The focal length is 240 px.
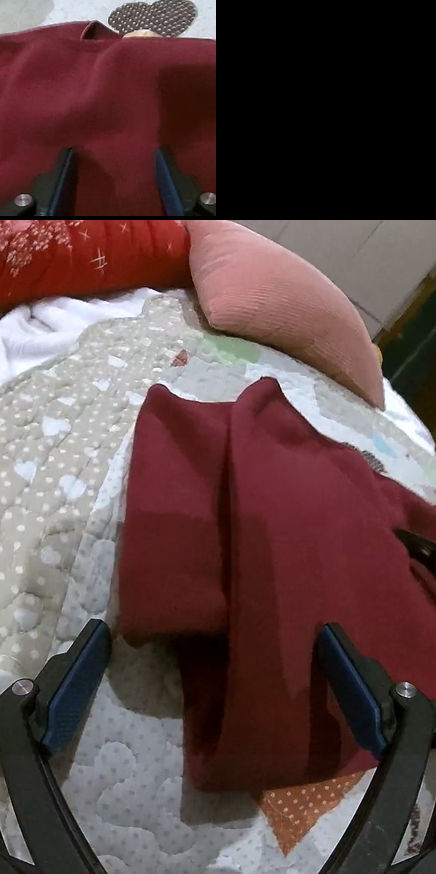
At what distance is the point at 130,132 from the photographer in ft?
0.375

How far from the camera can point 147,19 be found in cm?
19.1

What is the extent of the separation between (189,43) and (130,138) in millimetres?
66

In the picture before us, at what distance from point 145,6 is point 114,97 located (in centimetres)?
12.3

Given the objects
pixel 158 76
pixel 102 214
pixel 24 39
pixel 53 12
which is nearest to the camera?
pixel 102 214

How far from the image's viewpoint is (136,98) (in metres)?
0.120

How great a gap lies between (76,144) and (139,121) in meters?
0.033

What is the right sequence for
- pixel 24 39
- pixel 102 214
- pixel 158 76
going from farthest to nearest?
pixel 24 39, pixel 158 76, pixel 102 214

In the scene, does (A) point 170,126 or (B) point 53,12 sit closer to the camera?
(A) point 170,126

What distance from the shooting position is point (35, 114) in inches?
4.89

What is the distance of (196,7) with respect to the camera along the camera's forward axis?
18.9 cm

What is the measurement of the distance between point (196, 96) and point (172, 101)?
1.3 centimetres

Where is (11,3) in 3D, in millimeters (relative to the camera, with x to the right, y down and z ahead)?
(-122, -130, 259)

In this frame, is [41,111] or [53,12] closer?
[41,111]

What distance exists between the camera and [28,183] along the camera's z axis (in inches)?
4.21

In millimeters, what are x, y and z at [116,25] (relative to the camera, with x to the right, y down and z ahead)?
(8, -72, 196)

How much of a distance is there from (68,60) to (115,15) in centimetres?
8.6

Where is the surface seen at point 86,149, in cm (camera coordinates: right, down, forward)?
(-1.0, 2.0, 11.4)

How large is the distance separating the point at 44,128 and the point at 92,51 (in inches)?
2.35

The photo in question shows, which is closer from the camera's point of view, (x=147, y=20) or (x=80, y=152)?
(x=80, y=152)

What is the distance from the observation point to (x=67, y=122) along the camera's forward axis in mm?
119

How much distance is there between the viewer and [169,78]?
118 millimetres

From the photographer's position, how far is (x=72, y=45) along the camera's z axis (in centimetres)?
15.5
